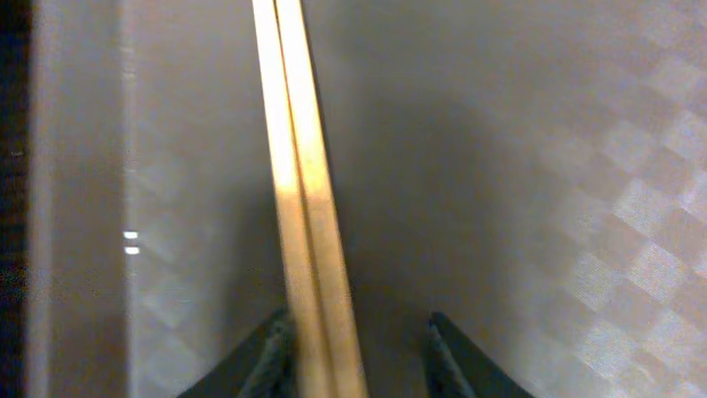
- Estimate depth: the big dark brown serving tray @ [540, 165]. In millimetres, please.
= 103
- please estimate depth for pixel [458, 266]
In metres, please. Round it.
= 0.10
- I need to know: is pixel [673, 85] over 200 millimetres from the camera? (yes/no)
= No
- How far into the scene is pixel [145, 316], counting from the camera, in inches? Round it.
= 4
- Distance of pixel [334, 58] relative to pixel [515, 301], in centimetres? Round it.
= 9
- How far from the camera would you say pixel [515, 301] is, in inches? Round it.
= 4
